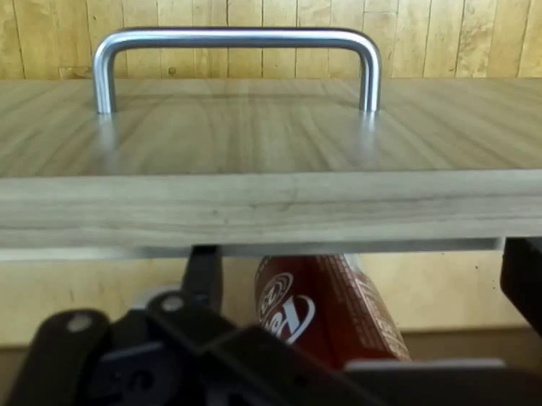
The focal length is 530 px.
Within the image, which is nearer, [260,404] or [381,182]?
[260,404]

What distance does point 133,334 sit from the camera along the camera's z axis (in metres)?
0.114

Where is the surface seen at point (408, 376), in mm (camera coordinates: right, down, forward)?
(25, 31, 96)

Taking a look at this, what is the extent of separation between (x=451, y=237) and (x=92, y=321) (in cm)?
9.8

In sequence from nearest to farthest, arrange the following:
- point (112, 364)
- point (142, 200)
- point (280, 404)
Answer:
1. point (280, 404)
2. point (112, 364)
3. point (142, 200)

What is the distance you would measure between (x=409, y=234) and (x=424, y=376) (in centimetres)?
5.9

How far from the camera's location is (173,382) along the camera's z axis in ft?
0.390

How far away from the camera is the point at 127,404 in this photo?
0.383ft

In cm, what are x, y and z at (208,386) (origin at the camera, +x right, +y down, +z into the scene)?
(-1.1, 3.4, 9.7)

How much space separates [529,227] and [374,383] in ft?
0.275

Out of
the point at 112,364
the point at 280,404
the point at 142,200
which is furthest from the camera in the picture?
the point at 142,200

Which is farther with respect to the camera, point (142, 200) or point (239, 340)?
point (142, 200)

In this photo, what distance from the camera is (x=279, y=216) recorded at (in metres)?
0.147

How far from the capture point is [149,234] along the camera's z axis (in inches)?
5.76

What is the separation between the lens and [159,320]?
110 mm

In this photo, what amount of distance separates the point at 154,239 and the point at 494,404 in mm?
93

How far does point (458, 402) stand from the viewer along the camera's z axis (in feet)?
0.294

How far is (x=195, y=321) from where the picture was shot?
110 mm

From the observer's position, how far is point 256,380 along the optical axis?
8.6 centimetres

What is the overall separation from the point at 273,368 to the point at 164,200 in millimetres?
68

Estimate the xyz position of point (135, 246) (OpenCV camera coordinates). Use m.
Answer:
(-0.038, 0.012, 0.147)

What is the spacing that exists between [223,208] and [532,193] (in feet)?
0.283
